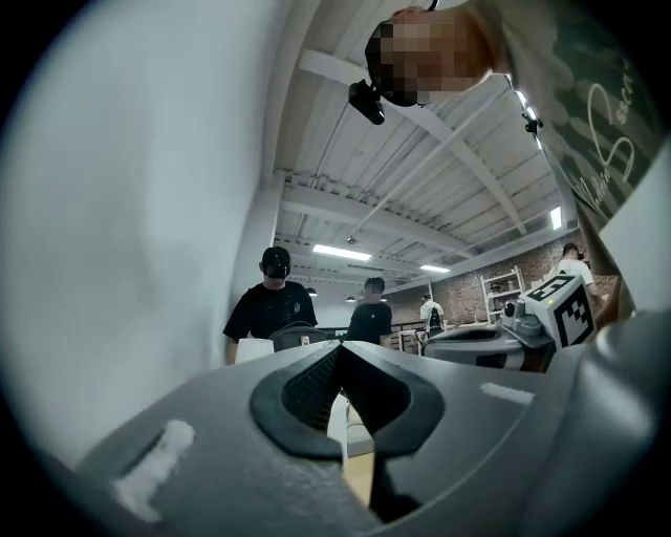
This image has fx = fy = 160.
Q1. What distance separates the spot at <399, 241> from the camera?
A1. Roughly 364.4 cm.

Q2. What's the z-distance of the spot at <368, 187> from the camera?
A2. Estimated at 213.2 cm.

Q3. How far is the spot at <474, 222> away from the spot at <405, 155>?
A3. Roughly 241.2 cm in a straight line.

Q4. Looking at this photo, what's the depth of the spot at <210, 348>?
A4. 67.8 cm or so.

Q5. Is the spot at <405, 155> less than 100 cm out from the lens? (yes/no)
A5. No

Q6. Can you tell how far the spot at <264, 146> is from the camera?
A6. Depth: 113.1 cm.

